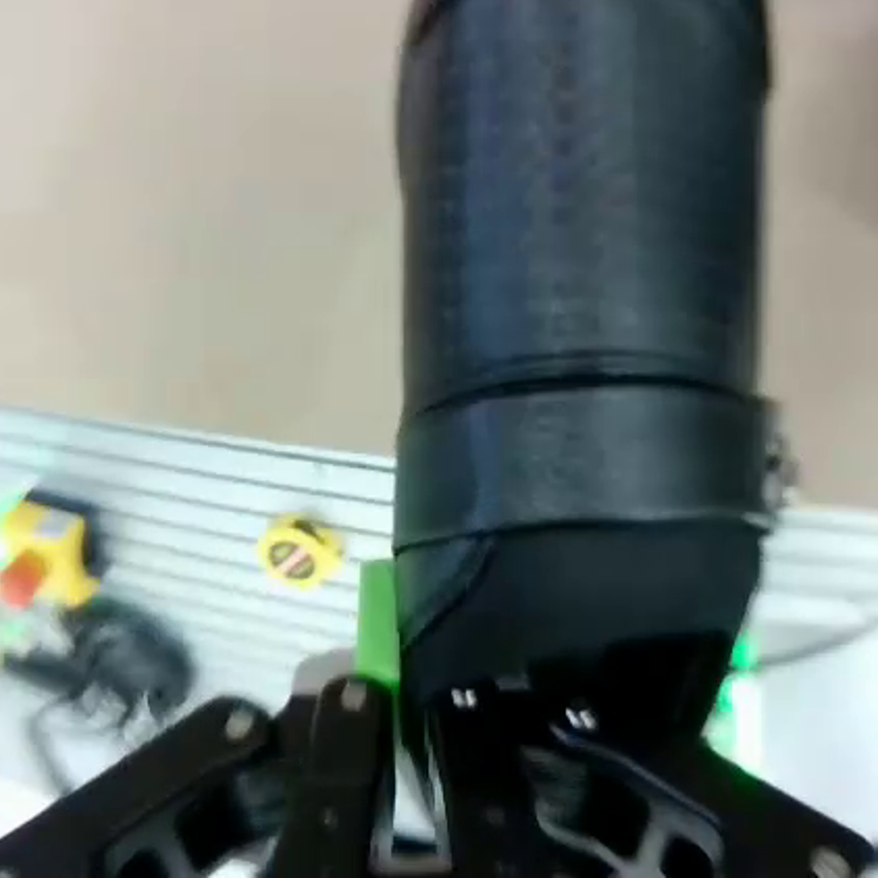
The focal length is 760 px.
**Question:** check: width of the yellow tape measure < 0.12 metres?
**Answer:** yes

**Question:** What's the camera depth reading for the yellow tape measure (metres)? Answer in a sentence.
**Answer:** The yellow tape measure appears at a camera distance of 0.57 metres.

